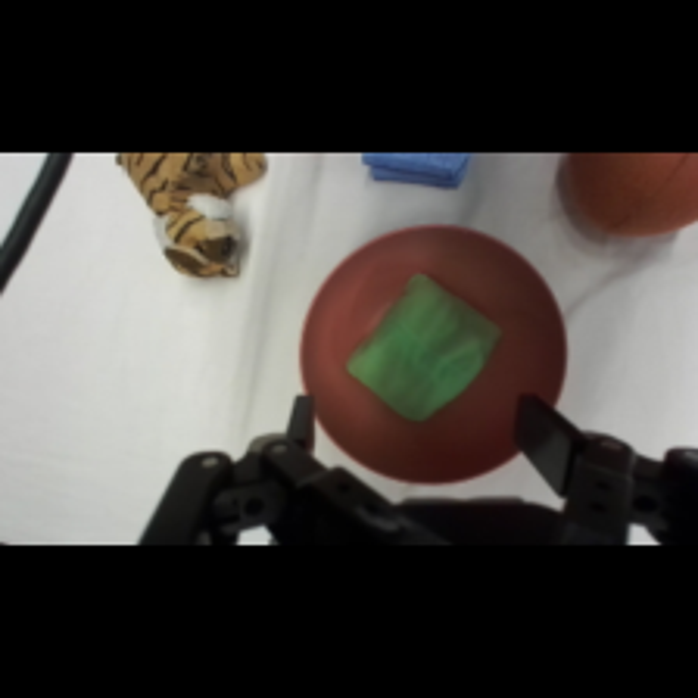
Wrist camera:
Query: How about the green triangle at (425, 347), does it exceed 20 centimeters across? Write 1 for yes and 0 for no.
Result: 0
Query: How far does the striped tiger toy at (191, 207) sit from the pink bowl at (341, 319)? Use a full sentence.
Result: The distance separating the pink bowl at (341, 319) and the striped tiger toy at (191, 207) is roughly 135 millimeters.
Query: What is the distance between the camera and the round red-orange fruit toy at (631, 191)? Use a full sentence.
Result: Seen from the camera, the round red-orange fruit toy at (631, 191) lies at a depth of 230 millimeters.
